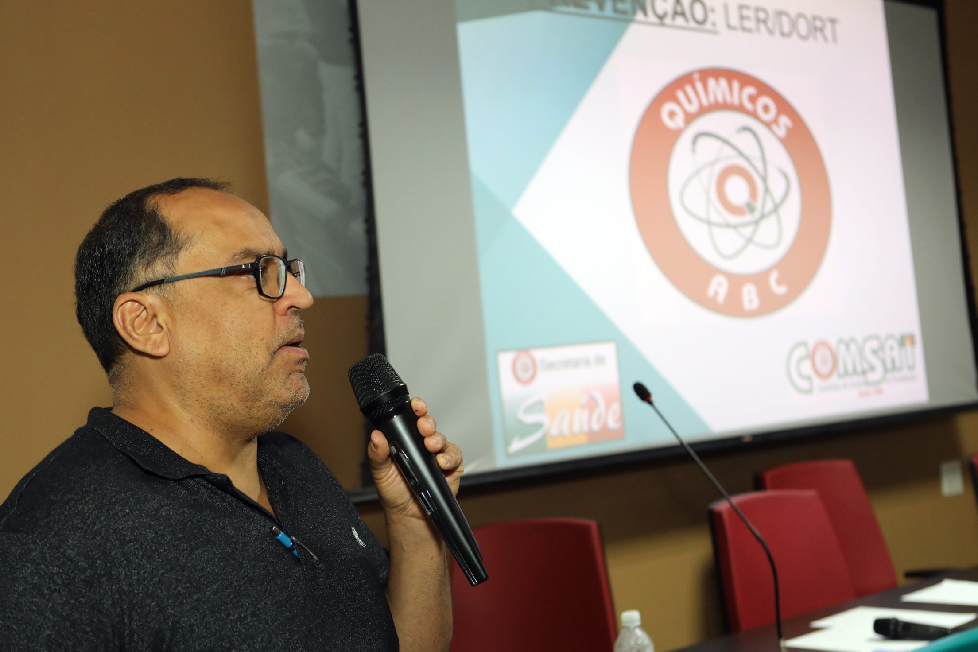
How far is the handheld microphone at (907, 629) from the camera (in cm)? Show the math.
Opposite edges: (873, 627), (951, 631)
True size across the line of sight: about 17.7 cm
Size in the image = sqrt((951 - 873)^2 + (631 - 627)^2) = 78 px
Focal length: about 950 px
Depth = focal length * true size / size in the image = 950 * 17.7 / 78 = 215.6 cm
